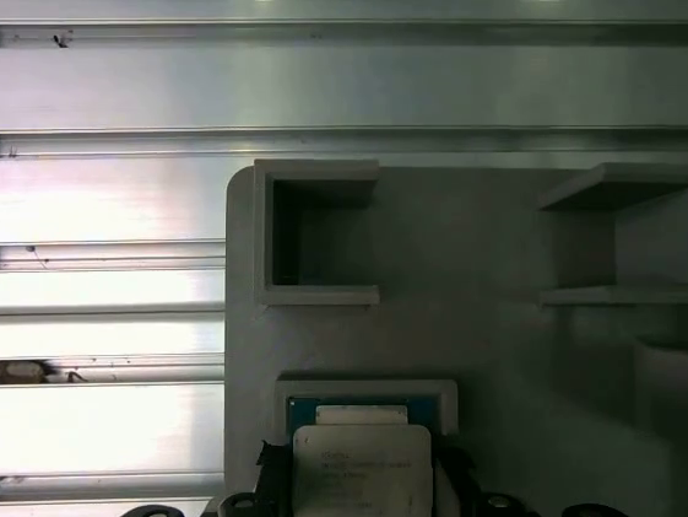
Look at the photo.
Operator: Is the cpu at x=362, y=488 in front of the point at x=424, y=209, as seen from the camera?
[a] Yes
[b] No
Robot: a
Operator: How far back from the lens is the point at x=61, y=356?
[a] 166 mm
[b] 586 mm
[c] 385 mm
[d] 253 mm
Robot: a
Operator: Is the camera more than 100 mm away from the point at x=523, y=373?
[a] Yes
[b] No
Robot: a
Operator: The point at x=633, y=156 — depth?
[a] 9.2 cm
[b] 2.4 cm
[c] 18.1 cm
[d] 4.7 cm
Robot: c
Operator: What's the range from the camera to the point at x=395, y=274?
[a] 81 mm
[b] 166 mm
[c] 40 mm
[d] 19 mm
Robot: b
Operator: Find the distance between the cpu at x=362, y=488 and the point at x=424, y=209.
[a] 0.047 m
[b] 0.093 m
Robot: b
